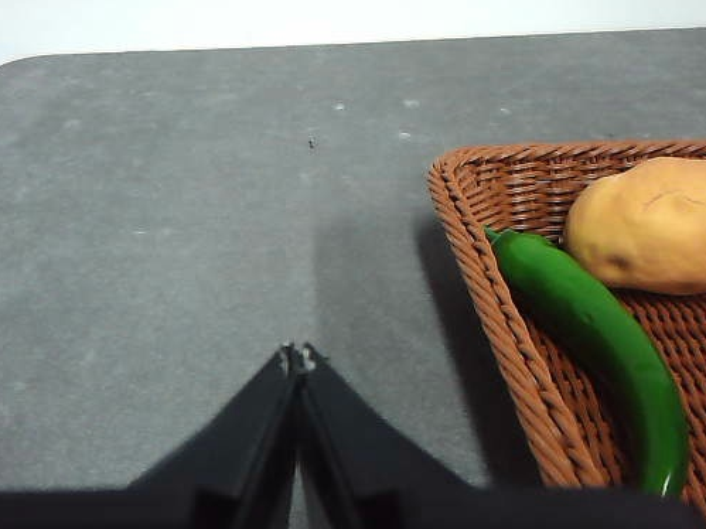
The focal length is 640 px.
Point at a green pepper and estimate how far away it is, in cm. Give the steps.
Pixel: (560, 294)
Edges: (579, 363), (638, 325)
Apparent size = sqrt((638 - 579)**2 + (363 - 325)**2) = 70 px
Real size ~ 2.9 cm
Distance = focal length * real size / apparent size = 640 * 2.9 / 70 = 26.5 cm
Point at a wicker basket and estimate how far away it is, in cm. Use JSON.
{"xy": [501, 185], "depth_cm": 35.2}
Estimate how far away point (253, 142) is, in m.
0.52
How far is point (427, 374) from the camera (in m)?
0.30
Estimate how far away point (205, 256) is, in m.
0.38
